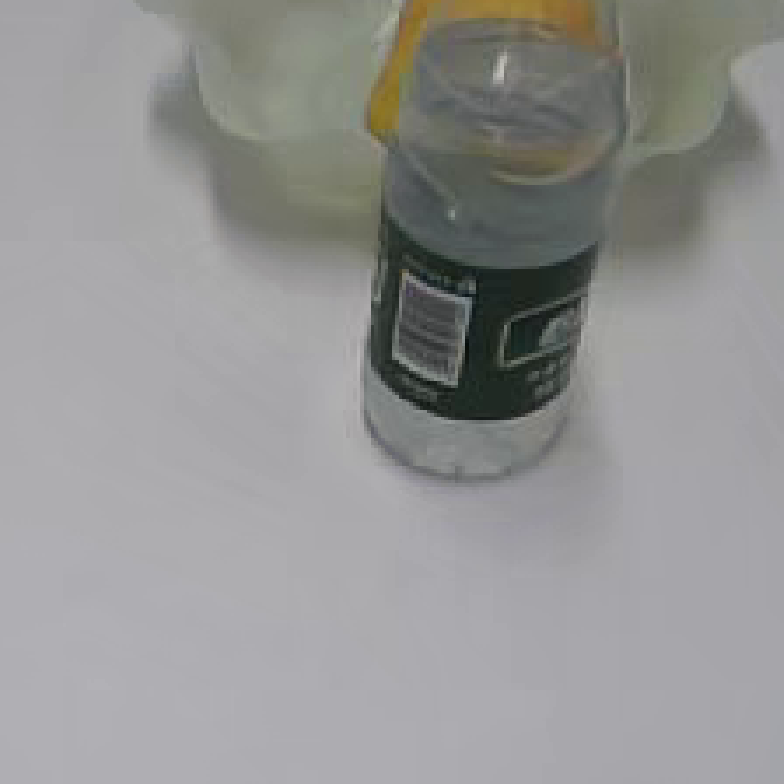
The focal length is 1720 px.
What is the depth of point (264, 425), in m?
0.495
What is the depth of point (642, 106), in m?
0.585
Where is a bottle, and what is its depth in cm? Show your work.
Location: (509, 110)
Endpoints: (385, 140), (620, 146)
Apparent size = sqrt((620 - 385)**2 + (146 - 140)**2) = 235 px
Actual size ~ 5.7 cm
Distance from the camera = focal length * actual size / apparent size = 1720 * 5.7 / 235 = 41.7 cm
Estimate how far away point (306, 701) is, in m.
0.429
